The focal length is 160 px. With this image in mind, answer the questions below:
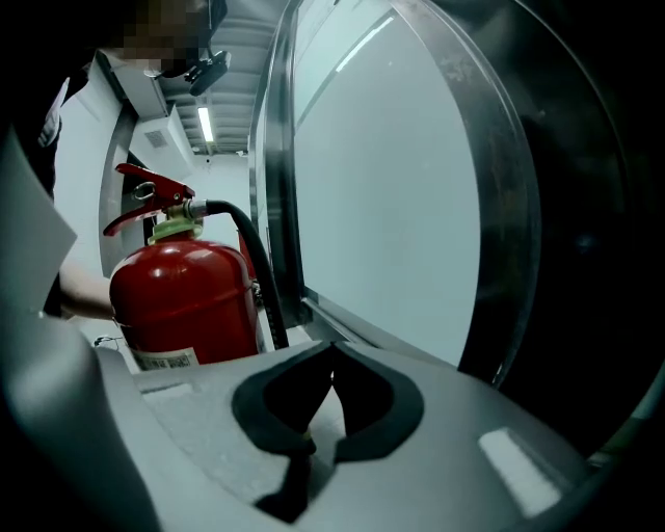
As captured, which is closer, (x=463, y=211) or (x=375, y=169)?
(x=463, y=211)

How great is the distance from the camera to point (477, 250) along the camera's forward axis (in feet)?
0.434

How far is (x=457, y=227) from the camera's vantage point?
0.486 feet

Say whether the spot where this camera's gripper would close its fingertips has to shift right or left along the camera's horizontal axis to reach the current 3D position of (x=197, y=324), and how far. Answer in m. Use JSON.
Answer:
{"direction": "left", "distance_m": 0.088}

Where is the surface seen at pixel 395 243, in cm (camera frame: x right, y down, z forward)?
(9.4, -3.1, 22.9)

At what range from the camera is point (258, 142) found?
1779mm

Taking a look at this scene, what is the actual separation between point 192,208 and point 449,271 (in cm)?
27.3

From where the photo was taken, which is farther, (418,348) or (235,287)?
(418,348)

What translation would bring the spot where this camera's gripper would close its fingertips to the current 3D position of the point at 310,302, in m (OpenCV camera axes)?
(-0.082, 0.094, 0.468)

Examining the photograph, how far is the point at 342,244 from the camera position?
1.157 feet

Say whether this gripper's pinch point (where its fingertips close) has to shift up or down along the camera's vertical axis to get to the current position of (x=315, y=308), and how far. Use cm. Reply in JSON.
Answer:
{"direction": "down", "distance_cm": 10.0}

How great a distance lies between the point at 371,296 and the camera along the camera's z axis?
0.292 metres

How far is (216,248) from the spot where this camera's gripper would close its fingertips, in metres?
0.108

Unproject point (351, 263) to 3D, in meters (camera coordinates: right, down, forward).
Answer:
(0.038, -0.001, 0.332)

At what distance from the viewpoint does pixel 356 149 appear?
26.1 cm

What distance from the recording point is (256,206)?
238.4 cm

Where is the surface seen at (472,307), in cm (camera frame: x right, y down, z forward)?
(15.9, 5.0, 14.2)

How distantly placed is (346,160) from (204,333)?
1.172 feet

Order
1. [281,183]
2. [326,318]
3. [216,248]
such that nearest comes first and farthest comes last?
1. [216,248]
2. [326,318]
3. [281,183]

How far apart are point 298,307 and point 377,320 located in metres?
0.478

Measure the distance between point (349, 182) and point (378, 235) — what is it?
0.433ft

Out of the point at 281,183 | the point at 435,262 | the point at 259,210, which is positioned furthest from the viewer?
the point at 259,210

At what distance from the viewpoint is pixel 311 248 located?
1.665 ft

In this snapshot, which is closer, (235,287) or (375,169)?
(235,287)

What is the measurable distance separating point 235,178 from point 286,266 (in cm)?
436.2

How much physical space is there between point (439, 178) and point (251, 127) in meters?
3.555

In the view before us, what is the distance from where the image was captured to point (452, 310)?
0.536 ft
